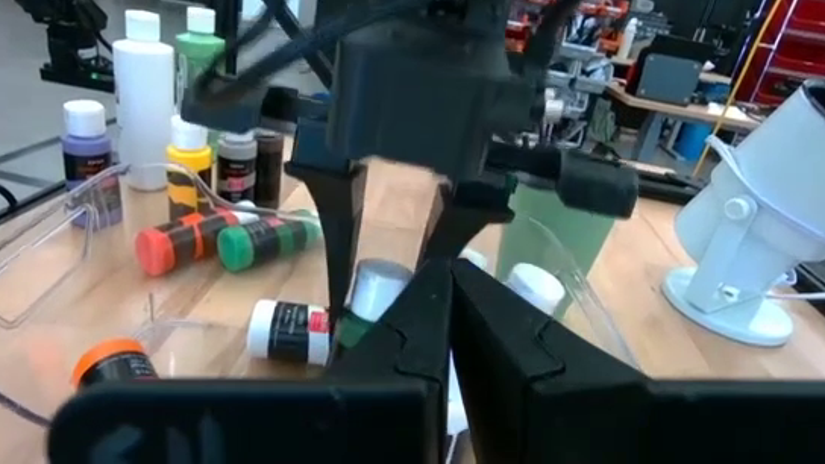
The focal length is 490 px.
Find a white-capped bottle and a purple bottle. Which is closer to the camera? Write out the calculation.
White-capped bottle: pixel (141, 55), depth ≈ 42.4 cm
Purple bottle: pixel (87, 144), depth ≈ 37.9 cm
Compare the depths: 37.9 < 42.4
Closer: purple bottle
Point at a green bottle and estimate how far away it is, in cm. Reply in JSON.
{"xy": [199, 44], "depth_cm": 50.8}
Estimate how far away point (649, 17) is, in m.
3.563
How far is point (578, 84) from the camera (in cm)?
204.5
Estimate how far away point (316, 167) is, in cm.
20.4
